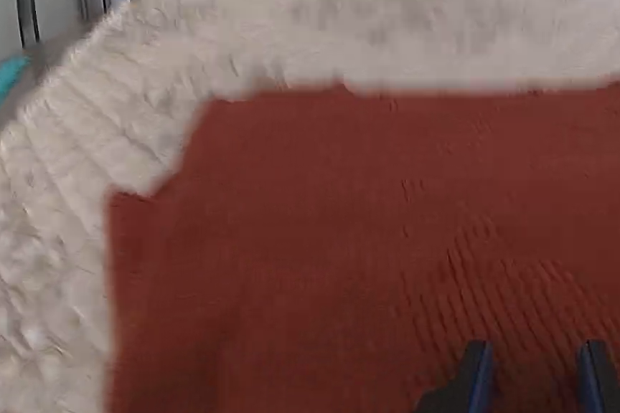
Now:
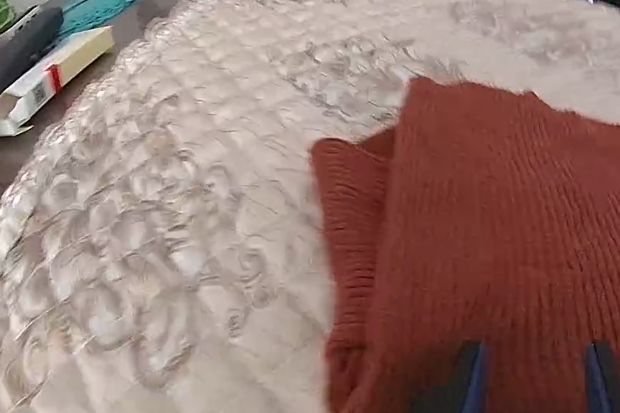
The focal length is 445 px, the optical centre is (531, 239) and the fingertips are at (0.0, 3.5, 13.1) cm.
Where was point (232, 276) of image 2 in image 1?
[62, 344]
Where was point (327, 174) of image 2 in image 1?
[114, 227]
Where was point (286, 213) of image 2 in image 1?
[100, 272]
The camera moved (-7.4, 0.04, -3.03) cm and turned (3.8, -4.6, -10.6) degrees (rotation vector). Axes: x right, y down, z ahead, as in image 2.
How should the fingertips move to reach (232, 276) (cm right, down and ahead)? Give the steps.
Same point in image 1: (62, 344)
Lens distortion: too large to triangulate
Estimated depth ≈ 14.1 cm
Right of the camera ≈ -11.4 cm
Down from the camera ≈ 1.4 cm
Offset = (right, down, depth) - fingertips = (-11.4, 1.4, 14.1) - (0.0, 3.5, 13.1) = (-11.4, -2.1, 1.0) cm
Between the fingers? no
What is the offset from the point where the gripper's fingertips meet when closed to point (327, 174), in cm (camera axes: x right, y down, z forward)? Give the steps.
Same point in image 1: (114, 227)
Lens distortion: too large to triangulate
Estimated depth ≈ 16.2 cm
Right of the camera ≈ -8.1 cm
Down from the camera ≈ -2.6 cm
Offset = (right, down, depth) - fingertips = (-8.1, -2.6, 16.2) - (0.0, 3.5, 13.1) = (-8.1, -6.1, 3.1) cm
Between the fingers? no
